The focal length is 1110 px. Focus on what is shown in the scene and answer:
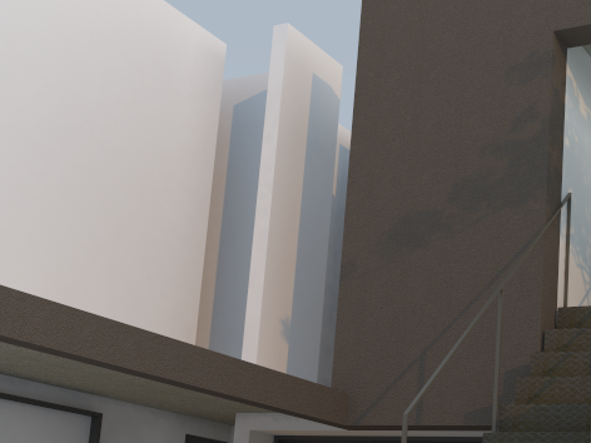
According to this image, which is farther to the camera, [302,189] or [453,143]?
[302,189]

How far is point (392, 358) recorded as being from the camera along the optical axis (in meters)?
8.42

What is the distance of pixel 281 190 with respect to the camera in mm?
10090

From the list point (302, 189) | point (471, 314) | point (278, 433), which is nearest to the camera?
point (471, 314)

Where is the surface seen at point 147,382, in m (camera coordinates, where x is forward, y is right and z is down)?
(8.10, -1.08, 1.17)

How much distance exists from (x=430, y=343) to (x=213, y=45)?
4.04m

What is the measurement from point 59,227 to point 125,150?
106 cm

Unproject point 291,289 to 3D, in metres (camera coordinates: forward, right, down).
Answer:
(10.07, -0.04, 0.62)

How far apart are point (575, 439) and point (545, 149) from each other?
2573mm

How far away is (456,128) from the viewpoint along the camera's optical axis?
28.6ft

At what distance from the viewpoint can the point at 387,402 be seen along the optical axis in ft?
27.3

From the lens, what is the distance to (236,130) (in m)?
11.5

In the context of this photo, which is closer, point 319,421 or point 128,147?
point 319,421

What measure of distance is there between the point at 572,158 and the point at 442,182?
1.05 m

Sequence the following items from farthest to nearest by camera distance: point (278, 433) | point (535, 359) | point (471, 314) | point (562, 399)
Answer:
1. point (278, 433)
2. point (471, 314)
3. point (535, 359)
4. point (562, 399)

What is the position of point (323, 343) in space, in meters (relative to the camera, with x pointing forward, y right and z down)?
(11.95, 0.30, 1.32)

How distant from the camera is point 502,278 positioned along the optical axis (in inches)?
319

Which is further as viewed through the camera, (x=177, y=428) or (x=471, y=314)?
(x=177, y=428)

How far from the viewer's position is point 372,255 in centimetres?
880

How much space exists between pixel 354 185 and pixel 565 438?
10.7 ft

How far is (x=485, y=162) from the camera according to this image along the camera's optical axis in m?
8.47

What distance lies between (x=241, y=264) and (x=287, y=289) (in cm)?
109

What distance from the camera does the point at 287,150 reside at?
33.6ft
